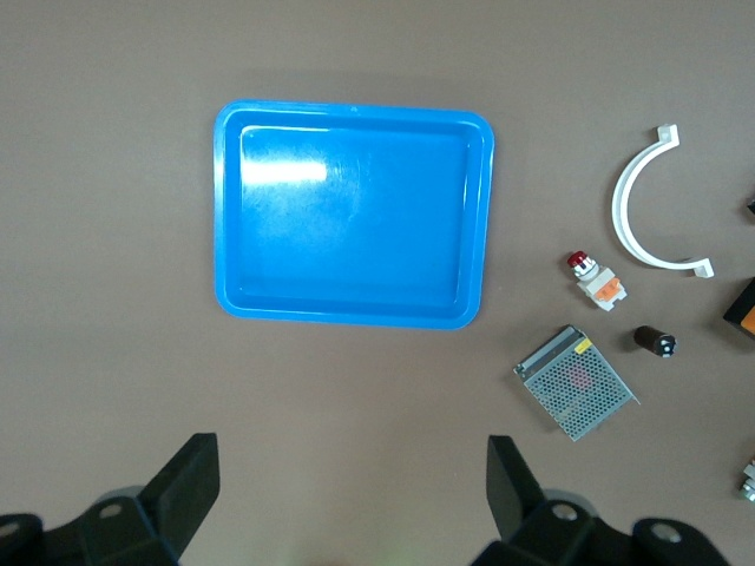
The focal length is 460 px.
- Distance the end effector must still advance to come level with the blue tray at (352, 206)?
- About 430 millimetres.
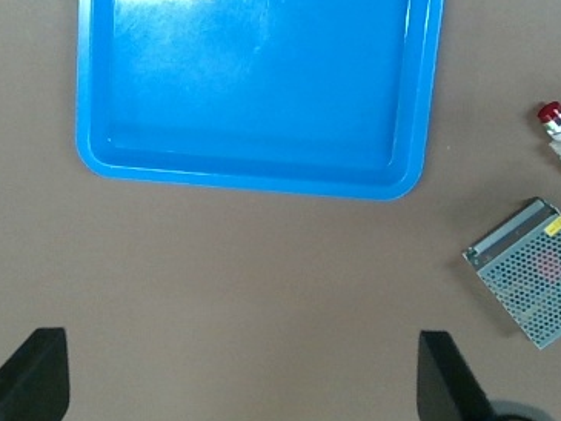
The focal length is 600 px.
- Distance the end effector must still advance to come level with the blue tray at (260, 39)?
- About 426 millimetres.
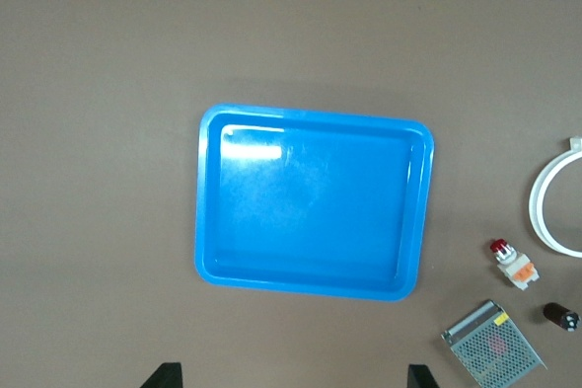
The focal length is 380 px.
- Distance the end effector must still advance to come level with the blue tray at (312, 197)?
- About 427 millimetres.
